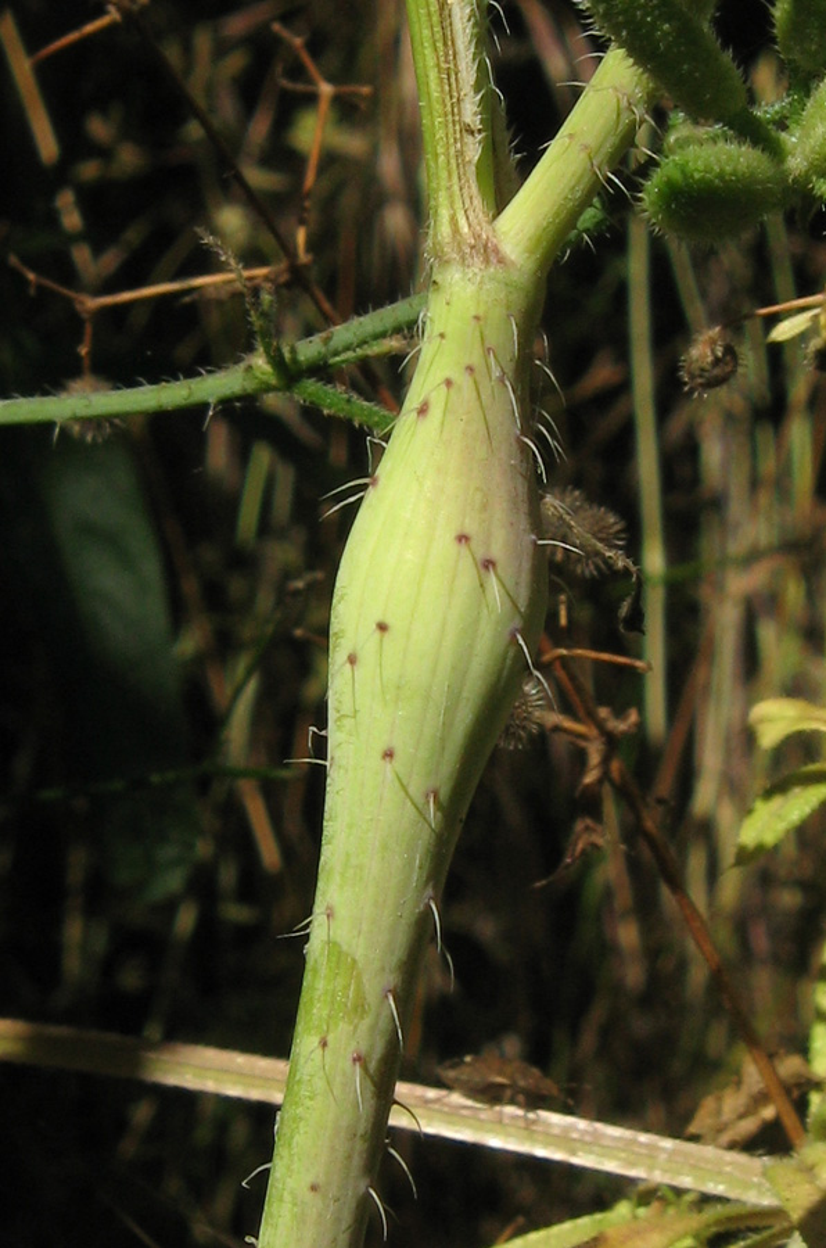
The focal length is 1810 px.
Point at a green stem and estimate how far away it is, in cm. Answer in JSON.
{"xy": [574, 162], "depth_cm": 9.0}
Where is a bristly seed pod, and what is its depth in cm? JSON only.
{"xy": [582, 534], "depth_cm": 9.6}
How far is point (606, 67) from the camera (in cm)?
9.2
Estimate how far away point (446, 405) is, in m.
0.087
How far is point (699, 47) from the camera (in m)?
0.086
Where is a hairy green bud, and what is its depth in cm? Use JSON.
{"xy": [714, 190], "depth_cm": 8.6}
